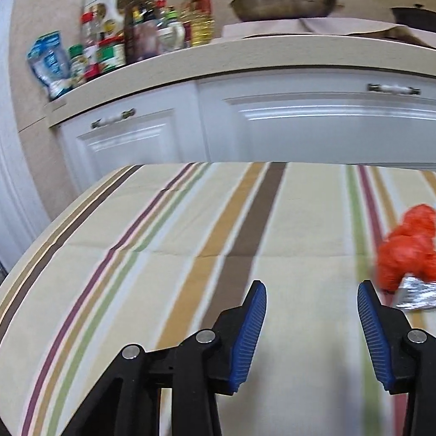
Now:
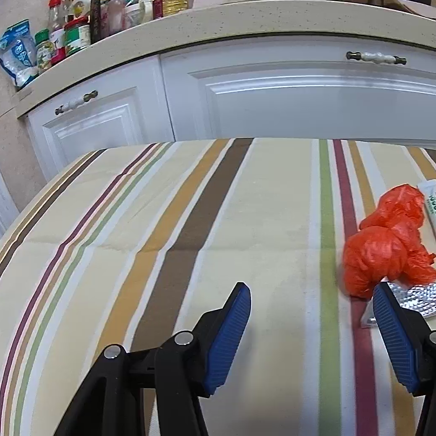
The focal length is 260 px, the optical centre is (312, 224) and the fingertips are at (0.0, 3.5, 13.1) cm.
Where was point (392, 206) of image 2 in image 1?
[412, 220]
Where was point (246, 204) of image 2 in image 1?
[289, 219]
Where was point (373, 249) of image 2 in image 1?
[400, 251]
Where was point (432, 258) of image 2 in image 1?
out of view
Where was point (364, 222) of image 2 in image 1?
[390, 233]
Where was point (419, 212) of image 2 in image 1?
[433, 226]
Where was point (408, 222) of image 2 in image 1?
[425, 233]
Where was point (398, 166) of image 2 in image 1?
[414, 189]
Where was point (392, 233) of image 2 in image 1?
[414, 240]
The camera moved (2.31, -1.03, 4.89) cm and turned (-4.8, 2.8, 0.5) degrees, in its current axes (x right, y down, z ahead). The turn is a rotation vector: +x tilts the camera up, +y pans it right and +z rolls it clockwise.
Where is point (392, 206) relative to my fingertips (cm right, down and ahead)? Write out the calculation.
Match in image 1: (412, 220)
Lens distortion: small
Without the rotation = (412, 220) rotated by (4.8, -2.8, -0.5) degrees = (398, 198)
Shift in y = 198 - 206 = -8 px, too small to triangulate
Depth by eye ≈ 18.0 cm
Right of the camera ≈ 5.7 cm
Down from the camera ≈ -1.2 cm
From the fingertips = (right, down, depth) - fingertips = (5.7, -1.2, 18.0) - (0.0, 3.5, 13.1) = (5.7, -4.7, 4.9) cm
Would the fingertips close on that exact spot? no
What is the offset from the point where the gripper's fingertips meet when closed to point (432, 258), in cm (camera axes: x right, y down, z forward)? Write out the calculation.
Match in image 1: out of view, so can't triangulate
Depth by eye ≈ 17.4 cm
Right of the camera ≈ 8.7 cm
Down from the camera ≈ 2.5 cm
From the fingertips = (right, down, depth) - fingertips = (8.7, 2.5, 17.4) - (0.0, 3.5, 13.1) = (8.7, -1.0, 4.3) cm
Would the fingertips close on that exact spot? no
